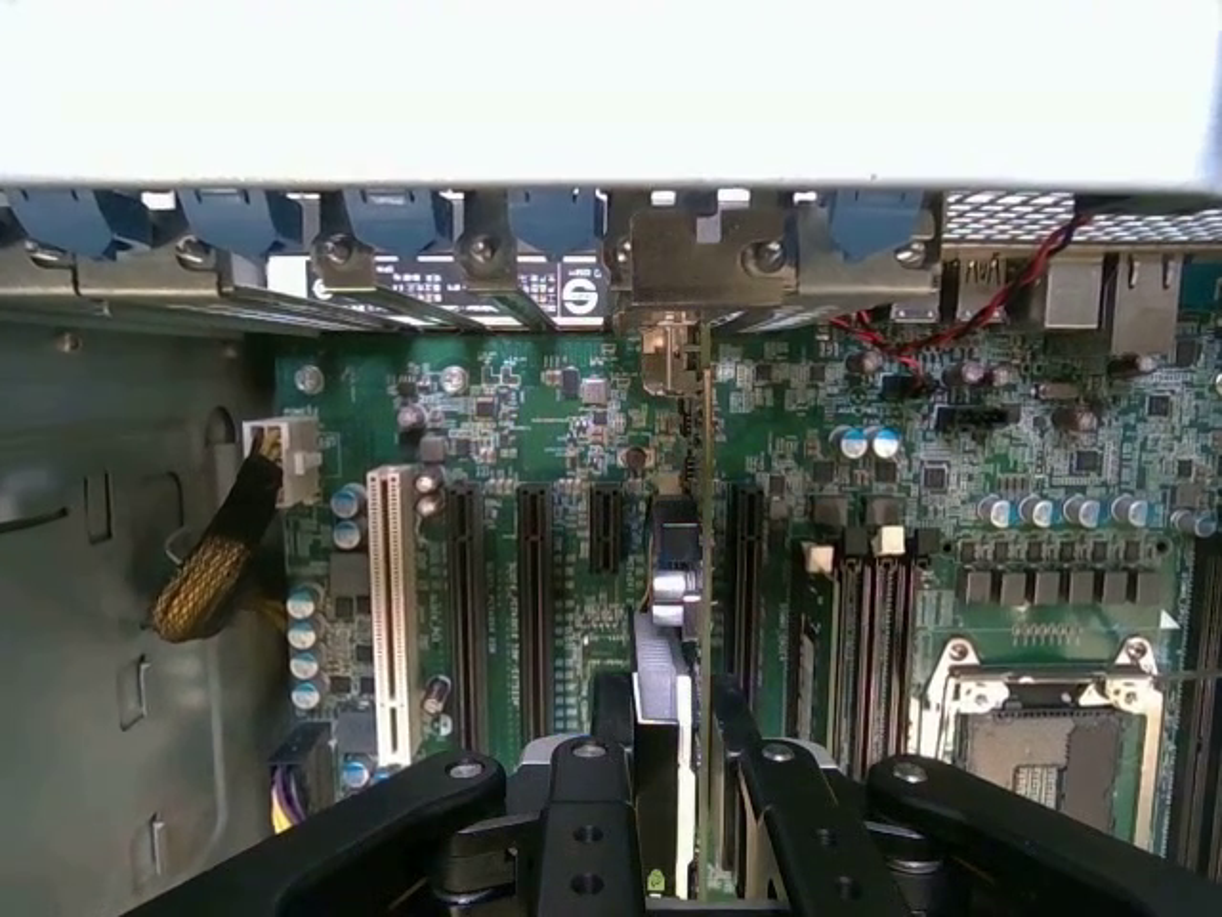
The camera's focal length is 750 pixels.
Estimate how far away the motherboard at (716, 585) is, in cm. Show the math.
True span ≈ 27.1 cm
Edge pixels: (289, 606), (1195, 562)
Span in the image = √((1195 − 289)² + (606 − 562)²) = 907 px
Depth = focal length × true span ÷ span in the image = 750 × 27.1 ÷ 907 = 22.4 cm
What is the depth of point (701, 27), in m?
0.063
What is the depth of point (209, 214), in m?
0.093
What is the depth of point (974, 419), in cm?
21.1
